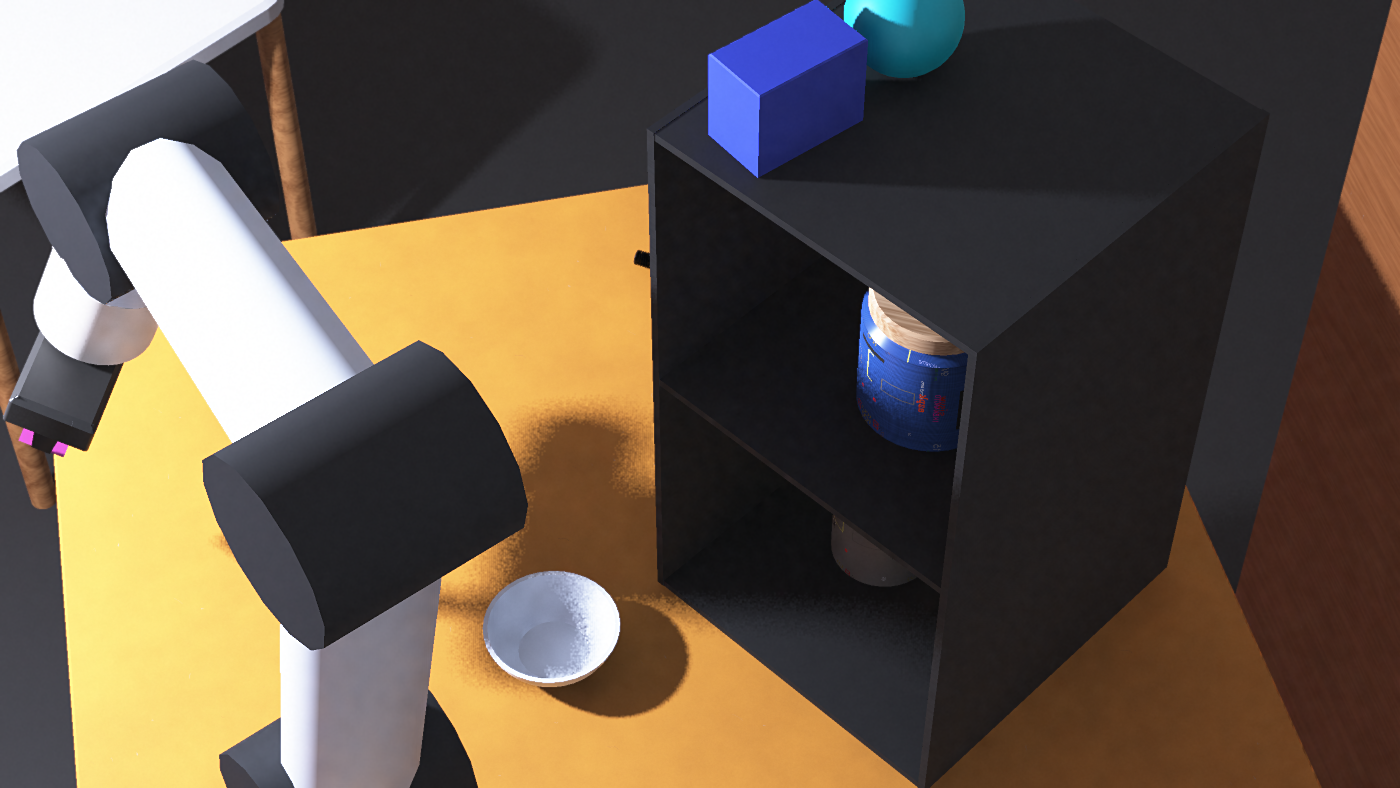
**From the camera's viewpoint, is the block seen at x=787, y=87 closer in than pixel x=429, y=282?**
yes

**What's the camera depth reading for pixel x=1130, y=506?**
approximately 5ft

**i need the depth for the bowl seen at x=551, y=628**
approximately 5ft

**How far is pixel x=799, y=191 from where the picture was taken?**
approximately 4ft

